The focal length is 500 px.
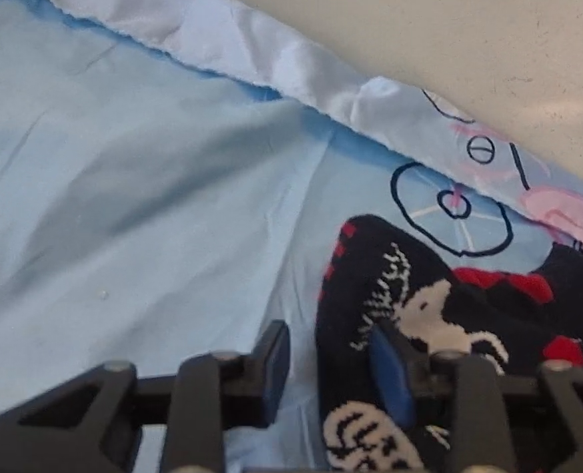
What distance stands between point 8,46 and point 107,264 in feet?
0.491

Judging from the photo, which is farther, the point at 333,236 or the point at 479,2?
the point at 479,2

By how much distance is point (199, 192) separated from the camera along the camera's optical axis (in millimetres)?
212

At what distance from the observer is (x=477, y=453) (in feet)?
0.212

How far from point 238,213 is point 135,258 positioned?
5.1 centimetres

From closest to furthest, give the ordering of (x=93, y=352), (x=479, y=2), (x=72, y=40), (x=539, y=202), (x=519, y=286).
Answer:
(x=93, y=352)
(x=519, y=286)
(x=72, y=40)
(x=479, y=2)
(x=539, y=202)

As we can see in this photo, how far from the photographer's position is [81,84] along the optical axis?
0.733 ft

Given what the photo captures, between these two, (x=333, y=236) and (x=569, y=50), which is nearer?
(x=333, y=236)

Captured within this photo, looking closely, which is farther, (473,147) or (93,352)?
(473,147)

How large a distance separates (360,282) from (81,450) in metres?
0.122

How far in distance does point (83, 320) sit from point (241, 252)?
7.0cm

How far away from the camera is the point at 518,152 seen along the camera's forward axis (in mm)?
324

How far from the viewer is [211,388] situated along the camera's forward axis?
90 mm

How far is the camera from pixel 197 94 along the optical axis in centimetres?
24.4

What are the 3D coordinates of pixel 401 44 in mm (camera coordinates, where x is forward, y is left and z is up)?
(310, -72, 128)

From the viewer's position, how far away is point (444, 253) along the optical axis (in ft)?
0.790

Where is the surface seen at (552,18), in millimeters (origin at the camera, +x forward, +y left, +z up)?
(264, -165, 139)

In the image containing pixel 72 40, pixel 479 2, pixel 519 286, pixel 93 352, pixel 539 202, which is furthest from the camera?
pixel 539 202

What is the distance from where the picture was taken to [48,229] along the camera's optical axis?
0.561ft

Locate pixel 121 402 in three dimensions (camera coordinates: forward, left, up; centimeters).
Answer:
(8.4, 3.2, -3.0)

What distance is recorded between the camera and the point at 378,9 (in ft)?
0.972

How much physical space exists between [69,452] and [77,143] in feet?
0.510

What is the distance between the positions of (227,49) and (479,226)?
17.5 cm
